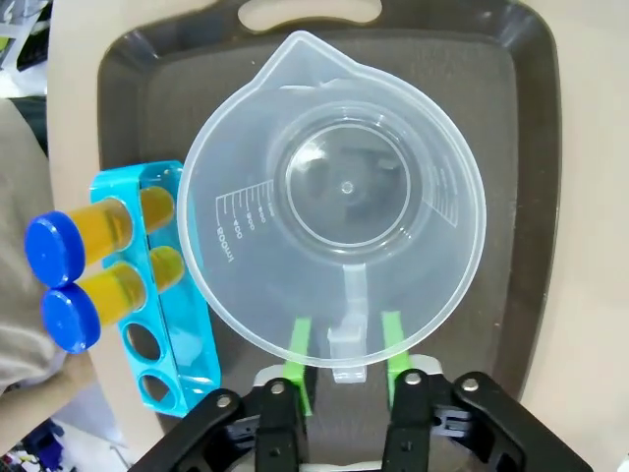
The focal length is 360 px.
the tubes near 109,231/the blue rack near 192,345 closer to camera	the tubes
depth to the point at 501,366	22.2 cm
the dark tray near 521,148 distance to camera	18.7 cm
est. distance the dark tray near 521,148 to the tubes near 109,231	23.6 cm
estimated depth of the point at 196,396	22.7 cm
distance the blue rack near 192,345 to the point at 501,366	22.4 cm
